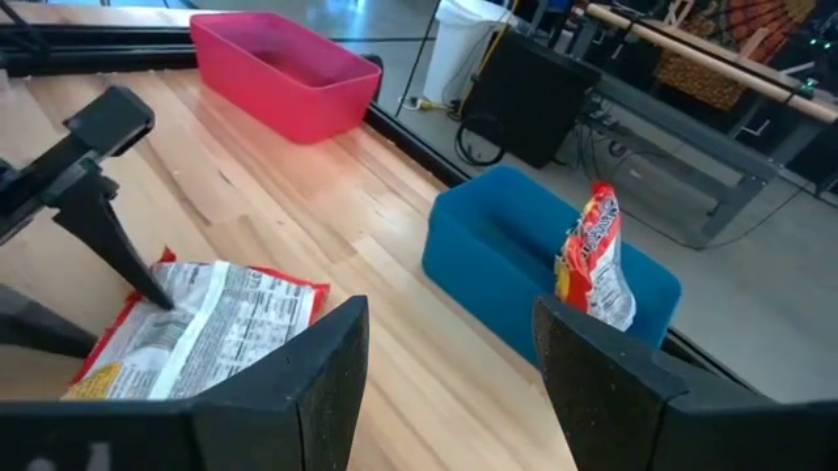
| left or right the blue bin at [499, 223] | right |
| the blue bin at [499, 223] depth value (cm) | 43 |
